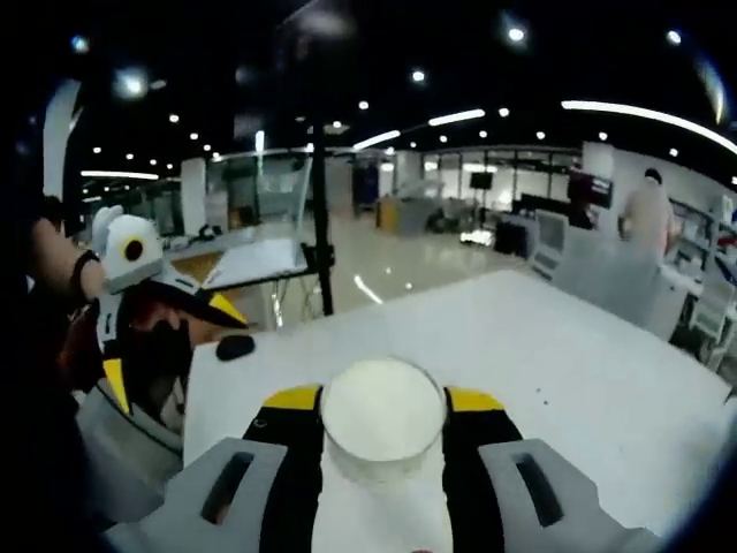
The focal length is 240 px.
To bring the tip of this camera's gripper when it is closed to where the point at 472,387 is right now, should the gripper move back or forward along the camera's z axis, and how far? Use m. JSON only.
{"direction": "forward", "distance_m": 0.264}

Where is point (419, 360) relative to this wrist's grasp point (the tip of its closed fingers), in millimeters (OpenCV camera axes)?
(67, 106, 346)

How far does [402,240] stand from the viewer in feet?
16.62

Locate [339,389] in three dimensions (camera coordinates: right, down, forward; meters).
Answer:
(-0.017, 0.046, 0.094)

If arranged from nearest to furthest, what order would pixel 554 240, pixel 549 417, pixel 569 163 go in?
pixel 549 417 < pixel 554 240 < pixel 569 163

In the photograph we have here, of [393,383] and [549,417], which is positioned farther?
[549,417]

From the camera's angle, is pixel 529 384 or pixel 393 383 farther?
pixel 529 384

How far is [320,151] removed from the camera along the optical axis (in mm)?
578

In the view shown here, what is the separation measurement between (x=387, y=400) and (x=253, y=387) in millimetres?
401

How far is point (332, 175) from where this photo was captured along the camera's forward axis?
19.011 ft

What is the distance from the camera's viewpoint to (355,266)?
357.5 centimetres

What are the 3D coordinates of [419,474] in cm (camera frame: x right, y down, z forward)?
(5.1, 25.4, 24.3)

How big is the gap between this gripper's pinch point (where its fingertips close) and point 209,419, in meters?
0.38

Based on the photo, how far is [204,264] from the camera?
4.753ft

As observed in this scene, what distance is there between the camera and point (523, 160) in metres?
4.49

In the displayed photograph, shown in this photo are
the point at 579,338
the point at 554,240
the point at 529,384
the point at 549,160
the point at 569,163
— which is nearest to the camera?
the point at 529,384

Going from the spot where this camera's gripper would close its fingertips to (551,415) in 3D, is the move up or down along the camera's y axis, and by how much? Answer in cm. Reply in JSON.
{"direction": "down", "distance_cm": 17.8}

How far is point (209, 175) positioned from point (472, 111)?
6.44 meters

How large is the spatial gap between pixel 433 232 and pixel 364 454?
5.78 meters

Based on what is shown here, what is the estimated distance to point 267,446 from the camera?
0.172ft

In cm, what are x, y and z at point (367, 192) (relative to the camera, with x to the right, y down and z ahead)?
(-32.3, -216.4, 577.8)

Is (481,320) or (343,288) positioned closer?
(481,320)

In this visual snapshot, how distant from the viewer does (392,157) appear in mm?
5362

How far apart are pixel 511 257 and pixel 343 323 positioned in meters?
4.16

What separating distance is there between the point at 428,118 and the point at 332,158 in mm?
2667

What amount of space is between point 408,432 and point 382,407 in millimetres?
15

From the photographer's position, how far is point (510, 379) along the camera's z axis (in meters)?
0.40
